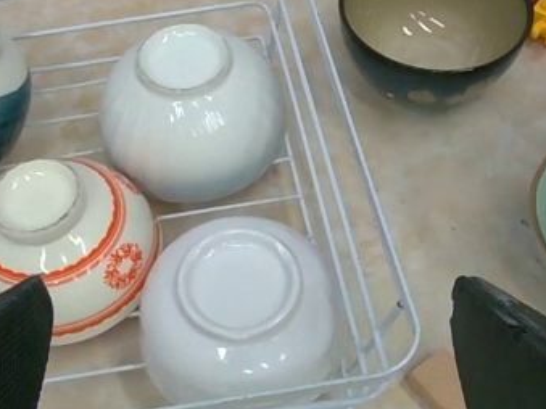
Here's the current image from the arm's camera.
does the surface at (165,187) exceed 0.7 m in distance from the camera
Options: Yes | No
No
